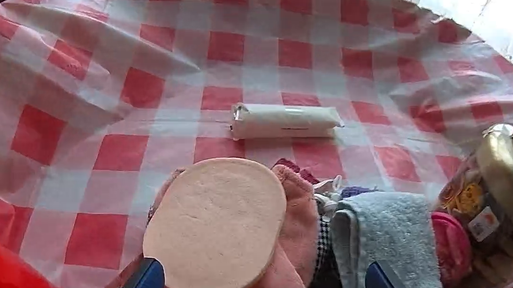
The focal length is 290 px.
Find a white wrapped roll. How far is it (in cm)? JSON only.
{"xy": [285, 122], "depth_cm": 32.7}
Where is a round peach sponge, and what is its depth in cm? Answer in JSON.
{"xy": [217, 226], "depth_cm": 16.0}
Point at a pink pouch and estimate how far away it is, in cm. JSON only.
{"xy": [451, 240], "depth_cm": 20.4}
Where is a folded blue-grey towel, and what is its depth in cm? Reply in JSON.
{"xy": [387, 238], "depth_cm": 17.1}
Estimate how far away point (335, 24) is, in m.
0.446
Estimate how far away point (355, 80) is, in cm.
44.8
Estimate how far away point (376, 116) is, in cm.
41.0
